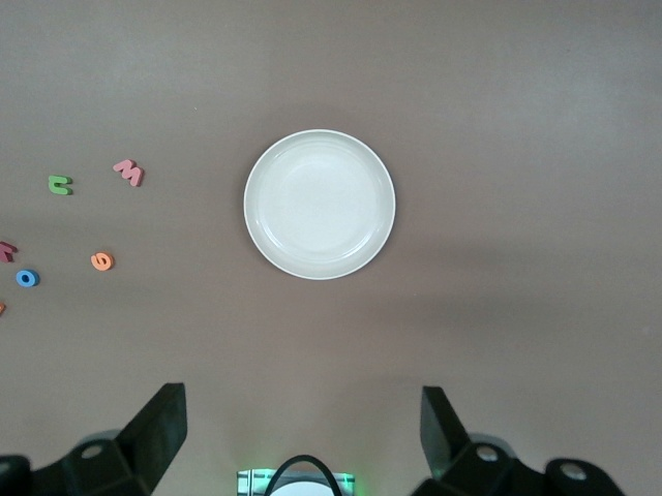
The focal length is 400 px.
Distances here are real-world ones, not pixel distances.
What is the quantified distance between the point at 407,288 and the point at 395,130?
0.729ft

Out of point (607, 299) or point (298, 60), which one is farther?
point (607, 299)

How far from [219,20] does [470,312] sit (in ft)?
1.703

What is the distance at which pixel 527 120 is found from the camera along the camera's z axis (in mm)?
526

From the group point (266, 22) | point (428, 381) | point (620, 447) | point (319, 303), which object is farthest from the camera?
point (620, 447)

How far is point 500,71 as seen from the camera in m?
0.509

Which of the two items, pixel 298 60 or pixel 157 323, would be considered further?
pixel 157 323

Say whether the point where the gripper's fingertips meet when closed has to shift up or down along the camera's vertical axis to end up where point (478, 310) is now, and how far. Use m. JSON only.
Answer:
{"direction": "down", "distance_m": 0.031}

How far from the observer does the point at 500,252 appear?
0.572 meters

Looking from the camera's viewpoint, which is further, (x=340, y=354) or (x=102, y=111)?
(x=340, y=354)

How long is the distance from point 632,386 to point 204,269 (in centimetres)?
69.4

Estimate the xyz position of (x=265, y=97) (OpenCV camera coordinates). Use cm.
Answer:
(-8.7, -19.4, 51.0)

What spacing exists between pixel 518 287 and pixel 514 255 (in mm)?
50

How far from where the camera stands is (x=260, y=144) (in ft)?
1.722

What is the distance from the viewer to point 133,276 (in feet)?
1.862

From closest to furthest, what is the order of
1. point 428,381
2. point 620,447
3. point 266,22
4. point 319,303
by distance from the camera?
point 266,22 → point 319,303 → point 428,381 → point 620,447

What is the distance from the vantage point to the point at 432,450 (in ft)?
0.427

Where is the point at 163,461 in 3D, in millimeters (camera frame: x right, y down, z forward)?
(-55, 69, 130)

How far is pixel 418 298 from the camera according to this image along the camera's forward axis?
58.7 centimetres

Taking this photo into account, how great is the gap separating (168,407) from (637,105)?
0.651 meters

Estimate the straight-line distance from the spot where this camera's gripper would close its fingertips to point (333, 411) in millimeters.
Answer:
512

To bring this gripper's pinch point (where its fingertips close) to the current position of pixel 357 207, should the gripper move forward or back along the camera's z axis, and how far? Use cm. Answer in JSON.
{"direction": "forward", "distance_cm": 38.0}

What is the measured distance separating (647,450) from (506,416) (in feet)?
0.843

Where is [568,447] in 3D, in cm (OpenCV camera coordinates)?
(39.3, 33.3, 66.4)

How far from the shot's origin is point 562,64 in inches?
20.04

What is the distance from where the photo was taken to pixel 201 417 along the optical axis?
633 millimetres

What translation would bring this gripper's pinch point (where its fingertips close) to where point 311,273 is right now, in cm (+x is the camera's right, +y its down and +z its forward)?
(-1.9, -2.7, 39.2)
